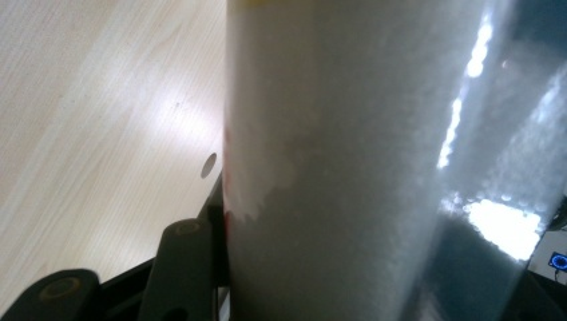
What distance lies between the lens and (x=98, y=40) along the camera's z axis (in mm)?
184

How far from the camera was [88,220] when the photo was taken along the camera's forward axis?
255 millimetres

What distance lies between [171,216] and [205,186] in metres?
0.104

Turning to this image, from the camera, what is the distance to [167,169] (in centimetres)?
35.7

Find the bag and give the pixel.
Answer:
(348,161)

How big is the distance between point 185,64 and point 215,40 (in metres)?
0.059

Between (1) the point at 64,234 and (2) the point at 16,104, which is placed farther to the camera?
(1) the point at 64,234

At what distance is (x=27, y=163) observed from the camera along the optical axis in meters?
0.176

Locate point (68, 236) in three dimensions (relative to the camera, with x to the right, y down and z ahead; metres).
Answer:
(-0.177, 0.062, 0.239)

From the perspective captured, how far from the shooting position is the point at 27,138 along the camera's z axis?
0.168 m

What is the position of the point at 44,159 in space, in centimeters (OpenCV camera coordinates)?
(-15.3, -0.1, 18.6)

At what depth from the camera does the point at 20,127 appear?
0.162m

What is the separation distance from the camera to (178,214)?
0.467 meters

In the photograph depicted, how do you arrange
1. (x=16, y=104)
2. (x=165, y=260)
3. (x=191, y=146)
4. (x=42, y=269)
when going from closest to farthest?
(x=165, y=260) → (x=16, y=104) → (x=42, y=269) → (x=191, y=146)

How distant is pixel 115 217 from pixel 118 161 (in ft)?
0.235

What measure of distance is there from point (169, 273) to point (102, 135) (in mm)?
207

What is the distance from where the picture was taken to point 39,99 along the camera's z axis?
0.164m

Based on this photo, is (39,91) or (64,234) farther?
(64,234)
